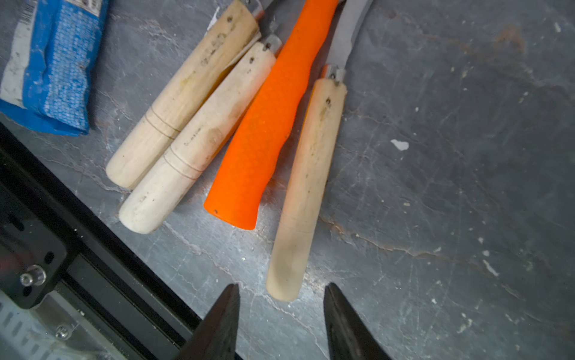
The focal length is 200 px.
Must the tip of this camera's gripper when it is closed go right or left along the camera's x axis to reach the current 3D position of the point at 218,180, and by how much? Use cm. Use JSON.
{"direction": "left", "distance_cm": 3.6}

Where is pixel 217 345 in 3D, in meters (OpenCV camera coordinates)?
(-0.021, 0.050, 0.065)

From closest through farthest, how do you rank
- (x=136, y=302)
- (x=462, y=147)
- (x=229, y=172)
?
(x=229, y=172), (x=462, y=147), (x=136, y=302)

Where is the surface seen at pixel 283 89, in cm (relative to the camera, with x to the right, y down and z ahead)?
(0.1, -4.6, 11.2)

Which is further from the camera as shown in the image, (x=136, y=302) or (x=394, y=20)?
(x=136, y=302)

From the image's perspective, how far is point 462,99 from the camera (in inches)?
4.94

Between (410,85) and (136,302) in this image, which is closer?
(410,85)

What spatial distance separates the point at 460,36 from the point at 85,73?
242 millimetres

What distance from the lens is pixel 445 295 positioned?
139 millimetres

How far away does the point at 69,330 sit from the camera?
0.17m

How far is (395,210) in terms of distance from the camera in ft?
0.45

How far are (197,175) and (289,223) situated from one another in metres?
0.06

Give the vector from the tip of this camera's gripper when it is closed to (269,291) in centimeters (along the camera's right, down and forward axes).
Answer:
(-0.9, 1.5, 3.2)

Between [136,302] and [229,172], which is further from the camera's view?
[136,302]

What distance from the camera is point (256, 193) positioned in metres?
0.12

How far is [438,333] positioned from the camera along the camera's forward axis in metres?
0.14

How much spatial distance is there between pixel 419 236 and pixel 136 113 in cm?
21.6

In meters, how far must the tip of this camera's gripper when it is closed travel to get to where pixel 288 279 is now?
0.03

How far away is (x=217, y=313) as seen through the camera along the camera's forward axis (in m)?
0.07

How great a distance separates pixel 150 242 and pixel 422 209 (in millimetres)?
199

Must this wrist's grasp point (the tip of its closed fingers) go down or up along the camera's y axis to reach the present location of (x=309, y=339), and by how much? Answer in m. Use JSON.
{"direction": "down", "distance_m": 0.061}

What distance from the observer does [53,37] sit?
0.13 metres

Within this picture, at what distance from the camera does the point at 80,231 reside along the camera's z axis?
15.9cm

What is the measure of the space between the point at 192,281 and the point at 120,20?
0.18m

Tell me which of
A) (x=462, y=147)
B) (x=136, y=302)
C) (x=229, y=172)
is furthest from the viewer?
(x=136, y=302)

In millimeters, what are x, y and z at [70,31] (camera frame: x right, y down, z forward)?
(-136, -88, 128)

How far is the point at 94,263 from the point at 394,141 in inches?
9.57
